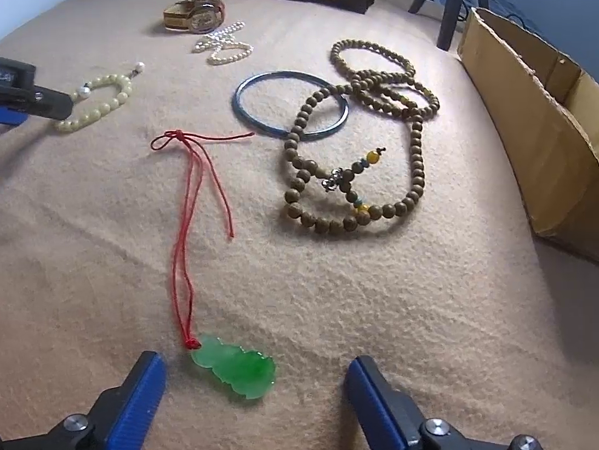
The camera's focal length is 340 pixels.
Would a depth camera at this viewpoint give the green pendant seen at (x=236, y=367) a lesser depth reading than the wooden beads seen at (x=359, y=144)?
Answer:
yes
After a quarter turn counterclockwise, is the wooden beads seen at (x=359, y=144) below or above the green pendant seen at (x=236, y=367)?
Answer:
above
From the viewpoint of someone standing in front of the camera but facing toward the lens, on which side, right or left, does the wooden beads seen at (x=359, y=144) sit relative to the green pendant seen at (x=236, y=367)?
Answer:
left
